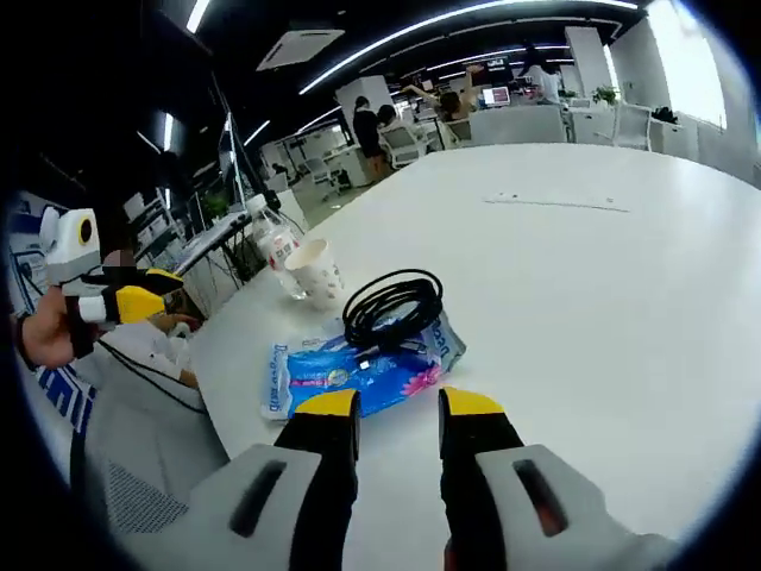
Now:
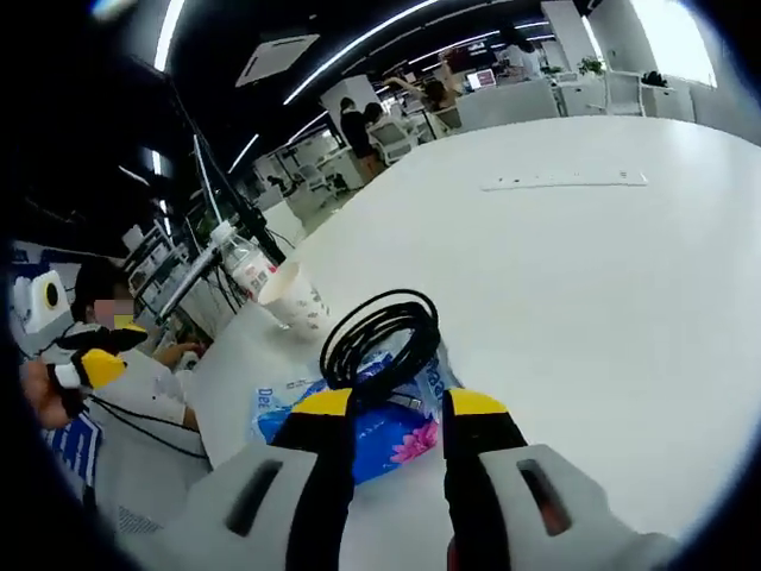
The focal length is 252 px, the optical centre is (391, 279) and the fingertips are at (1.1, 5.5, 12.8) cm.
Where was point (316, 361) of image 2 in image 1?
[334, 320]
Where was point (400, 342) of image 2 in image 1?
[408, 309]
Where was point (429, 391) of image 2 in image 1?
[433, 342]
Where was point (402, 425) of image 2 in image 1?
[408, 370]
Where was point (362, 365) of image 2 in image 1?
[375, 326]
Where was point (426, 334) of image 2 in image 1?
[431, 305]
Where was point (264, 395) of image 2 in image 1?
[280, 350]
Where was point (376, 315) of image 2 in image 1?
[387, 289]
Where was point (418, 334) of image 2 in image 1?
[423, 304]
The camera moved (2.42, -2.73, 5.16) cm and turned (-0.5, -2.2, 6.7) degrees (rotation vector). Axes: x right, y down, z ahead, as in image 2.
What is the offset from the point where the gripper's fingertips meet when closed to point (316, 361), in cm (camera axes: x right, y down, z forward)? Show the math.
Match in image 1: (334, 320)
Lens distortion: too large to triangulate
Depth by eye ≈ 24.4 cm
Right of the camera ≈ -7.8 cm
Down from the camera ≈ 8.5 cm
Offset = (right, down, depth) − fingertips = (-7.8, 8.5, 24.4) − (1.1, 5.5, 12.8) = (-8.9, 3.0, 11.6) cm
Is that point where the fingertips would close? no
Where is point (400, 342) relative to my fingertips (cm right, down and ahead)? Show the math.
Match in image 1: (408, 309)
Lens distortion: small
With the camera's turn undone = (408, 309) rotated by (0.5, 2.2, -6.7) degrees = (421, 304)
Parallax in y = 304 − 342 = -38 px
Pixels from centre = 304 − 279 = 25 px
Depth = (focal length × move down − pixels from centre × move ahead) / parallax = (252 × (-2.73) − 25 × 5.16) / (-38) = (-687.96 − 129) / (-38) = -816.96 / (-38) = 21.5 cm
Right of the camera = (x − centre x) × depth / focal length = (400 − 391) × 21.5 / 252 = 0.8 cm
Down from the camera = (y − centre y) × depth / focal length = (342 − 279) × 21.5 / 252 = 5.4 cm
Offset = (right, down, depth) − fingertips = (0.8, 5.4, 21.5) − (1.1, 5.5, 12.8) = (-0.3, -0.1, 8.7) cm
Is that point where the fingertips would close? no
